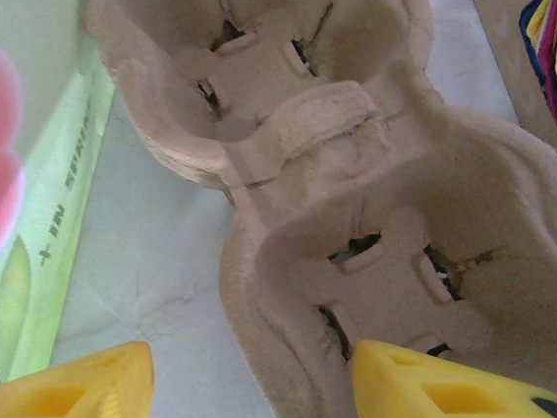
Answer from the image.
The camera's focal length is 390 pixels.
The fingertips will meet the brown pulp cup carrier at pixel column 333, row 176 after a gripper-frame move of 2.4 cm to the right, 3.3 cm up and 3.9 cm forward.
